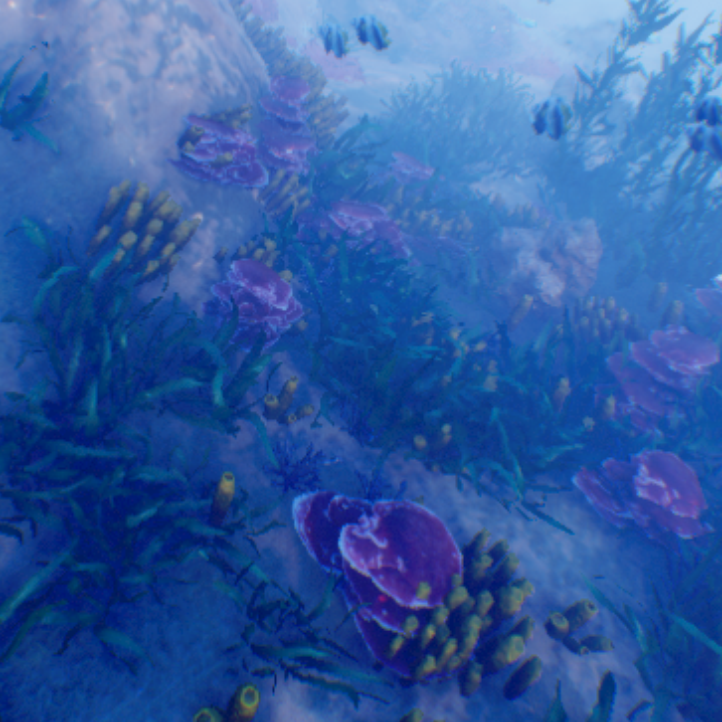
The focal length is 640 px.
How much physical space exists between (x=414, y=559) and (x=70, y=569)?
2869 mm

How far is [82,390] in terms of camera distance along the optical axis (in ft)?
18.8

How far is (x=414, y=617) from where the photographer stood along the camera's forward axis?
5.47m

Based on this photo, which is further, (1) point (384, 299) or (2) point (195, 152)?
(1) point (384, 299)

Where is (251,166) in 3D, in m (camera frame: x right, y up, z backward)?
(-1.57, 2.78, -8.64)

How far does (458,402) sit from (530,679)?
9.25 ft

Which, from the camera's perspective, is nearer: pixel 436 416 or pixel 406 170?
pixel 436 416

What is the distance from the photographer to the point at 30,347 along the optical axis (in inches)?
243

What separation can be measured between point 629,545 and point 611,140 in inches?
498

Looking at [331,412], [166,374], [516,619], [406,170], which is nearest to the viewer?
[516,619]

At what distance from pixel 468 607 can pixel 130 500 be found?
311 centimetres

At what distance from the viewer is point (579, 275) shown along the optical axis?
1126 centimetres

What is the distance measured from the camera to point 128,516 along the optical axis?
533 cm

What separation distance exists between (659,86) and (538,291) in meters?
6.09

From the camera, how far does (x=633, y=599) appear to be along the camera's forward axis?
7255 millimetres

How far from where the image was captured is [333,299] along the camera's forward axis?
9344 millimetres

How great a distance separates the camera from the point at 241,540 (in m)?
6.01

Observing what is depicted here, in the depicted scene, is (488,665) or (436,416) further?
(436,416)

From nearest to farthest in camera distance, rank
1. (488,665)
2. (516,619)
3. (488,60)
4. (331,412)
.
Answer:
(488,665), (516,619), (331,412), (488,60)

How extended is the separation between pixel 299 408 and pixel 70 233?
3160 millimetres

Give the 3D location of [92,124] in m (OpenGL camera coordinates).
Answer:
(-3.46, 3.05, -7.58)

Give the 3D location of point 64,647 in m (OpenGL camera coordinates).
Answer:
(-2.25, -2.13, -4.82)

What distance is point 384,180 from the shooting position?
12.0m
